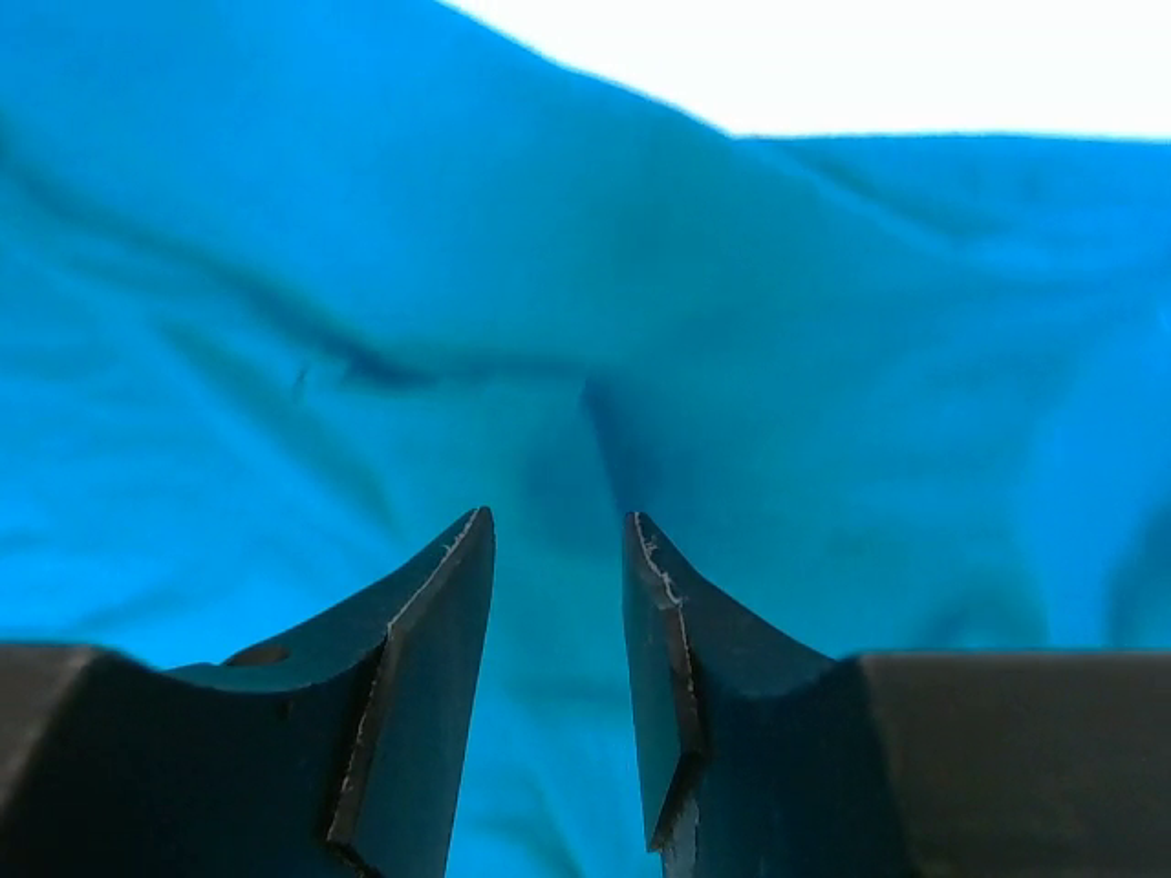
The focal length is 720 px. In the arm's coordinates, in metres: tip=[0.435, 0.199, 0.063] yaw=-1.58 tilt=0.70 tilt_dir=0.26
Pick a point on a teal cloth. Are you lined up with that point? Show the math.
Teal cloth: pixel (359, 273)
Spot straight below the gripper: (595, 482)
Offset right in the image ≈ -0.062 m
Offset up in the image ≈ 0.052 m
Image right, in the arm's axes = (cos(yaw), sin(yaw)) = (cos(-1.58), sin(-1.58)) = (-0.009, -1.000)
Image up, in the arm's axes = (-sin(yaw), cos(yaw)) = (1.000, -0.009)
Move = offset right * image right + offset up * image up = -0.062 * (-0.009, -1.000) + 0.052 * (1.000, -0.009) = (0.053, 0.062) m
Target = tip + move = (0.435, 0.199) + (0.053, 0.062) = (0.488, 0.261) m
Distance to move = sqrt(0.053^2 + 0.062^2) = 0.082 m
Lined up (within 0.02 m)? 0.082 >= 0.02, so no
